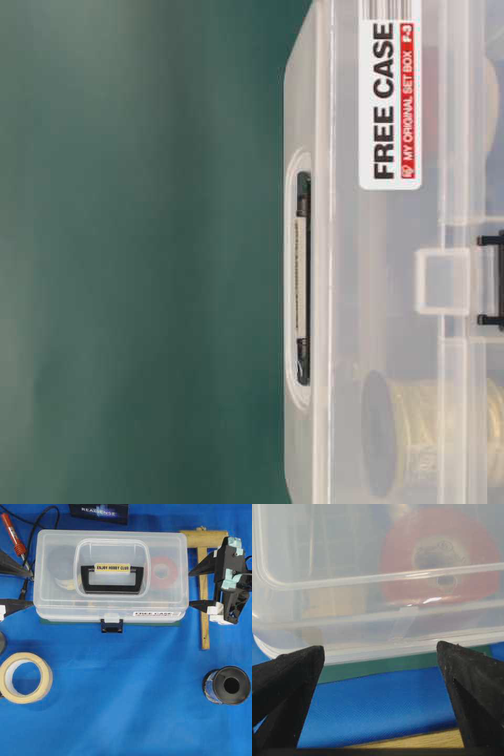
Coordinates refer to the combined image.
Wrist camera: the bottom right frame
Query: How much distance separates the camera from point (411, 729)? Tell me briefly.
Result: 267 mm, roughly.
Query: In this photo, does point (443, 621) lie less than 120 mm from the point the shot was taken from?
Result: No
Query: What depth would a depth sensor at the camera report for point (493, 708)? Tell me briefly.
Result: Roughly 94 mm.
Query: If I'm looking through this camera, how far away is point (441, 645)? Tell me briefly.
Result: Maybe 148 mm.
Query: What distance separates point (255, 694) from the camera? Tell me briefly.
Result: Estimated at 89 mm.
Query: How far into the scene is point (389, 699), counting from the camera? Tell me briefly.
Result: 273 mm or so.
